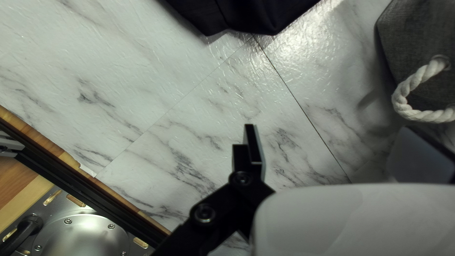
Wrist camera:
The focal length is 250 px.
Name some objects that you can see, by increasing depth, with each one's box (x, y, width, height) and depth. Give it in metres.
- wooden board: [0, 105, 171, 130]; 0.305 m
- gray fabric basket: [377, 0, 78, 111]; 0.319 m

